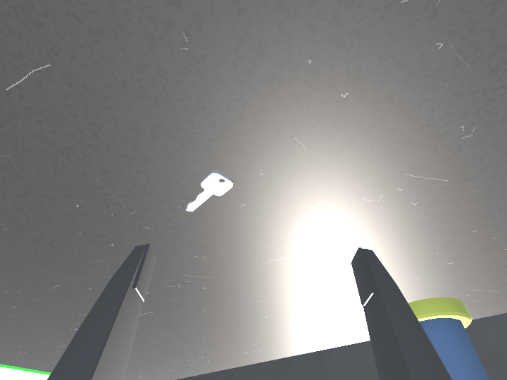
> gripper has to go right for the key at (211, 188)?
No.
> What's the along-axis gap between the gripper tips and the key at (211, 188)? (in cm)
7.5
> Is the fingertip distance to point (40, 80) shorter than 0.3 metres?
Yes.
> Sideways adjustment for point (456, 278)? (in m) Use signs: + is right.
0.220
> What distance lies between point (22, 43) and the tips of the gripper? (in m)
0.150
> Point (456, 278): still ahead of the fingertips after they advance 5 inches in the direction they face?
No.
